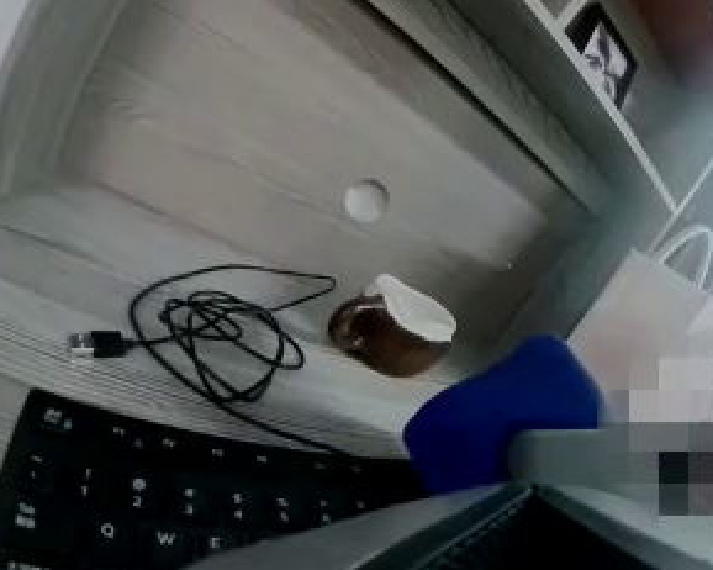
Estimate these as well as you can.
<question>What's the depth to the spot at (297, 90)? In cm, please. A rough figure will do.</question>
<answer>Roughly 37 cm</answer>
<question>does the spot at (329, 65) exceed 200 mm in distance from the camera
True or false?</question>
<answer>True</answer>
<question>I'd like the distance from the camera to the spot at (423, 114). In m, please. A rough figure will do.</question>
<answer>Roughly 0.40 m</answer>
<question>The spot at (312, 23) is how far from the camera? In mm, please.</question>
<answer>Roughly 344 mm</answer>
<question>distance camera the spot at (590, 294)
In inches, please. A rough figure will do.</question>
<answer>Roughly 18 in</answer>
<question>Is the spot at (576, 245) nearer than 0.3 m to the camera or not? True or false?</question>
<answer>False</answer>
